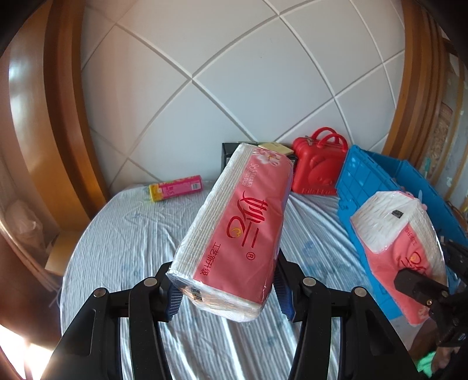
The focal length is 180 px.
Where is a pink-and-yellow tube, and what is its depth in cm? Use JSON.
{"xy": [175, 188], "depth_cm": 67.7}
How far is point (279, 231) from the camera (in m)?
0.091
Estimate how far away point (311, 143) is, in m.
0.630
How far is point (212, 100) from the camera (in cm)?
60.0
